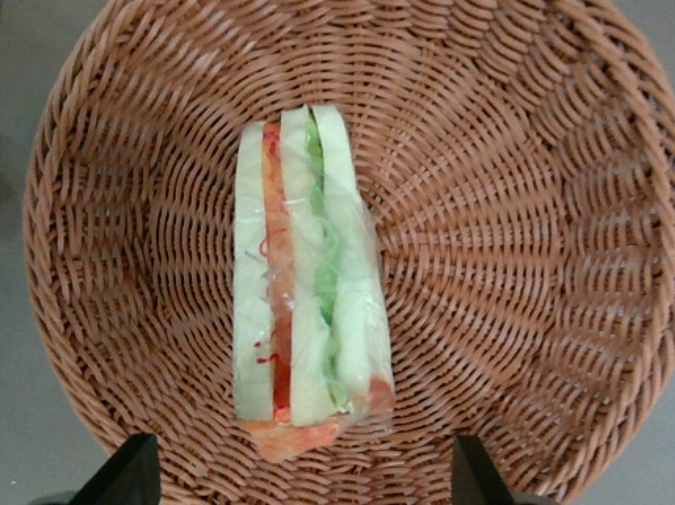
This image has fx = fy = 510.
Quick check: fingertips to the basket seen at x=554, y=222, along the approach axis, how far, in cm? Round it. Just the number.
9
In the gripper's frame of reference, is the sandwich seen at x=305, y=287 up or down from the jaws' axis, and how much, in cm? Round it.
up 5
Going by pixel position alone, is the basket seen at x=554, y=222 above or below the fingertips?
Above.
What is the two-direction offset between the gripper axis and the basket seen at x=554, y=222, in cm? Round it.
right 11; up 7
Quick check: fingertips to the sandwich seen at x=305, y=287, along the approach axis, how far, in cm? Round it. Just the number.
2
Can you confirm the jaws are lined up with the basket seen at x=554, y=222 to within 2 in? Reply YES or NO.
NO.
